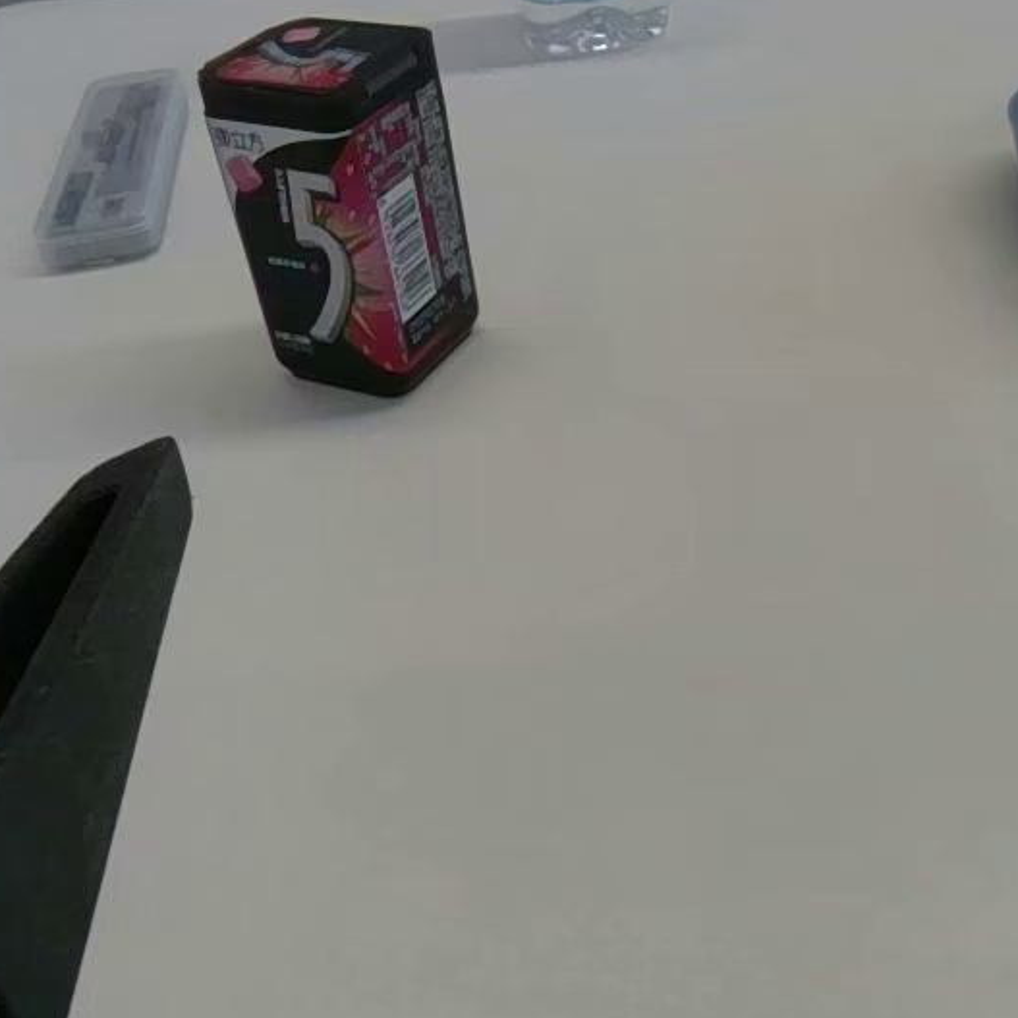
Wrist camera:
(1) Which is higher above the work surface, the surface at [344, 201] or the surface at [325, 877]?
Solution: the surface at [344, 201]
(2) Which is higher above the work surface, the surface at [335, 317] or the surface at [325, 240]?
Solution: the surface at [325, 240]
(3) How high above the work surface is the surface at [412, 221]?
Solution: ~0.044 meters
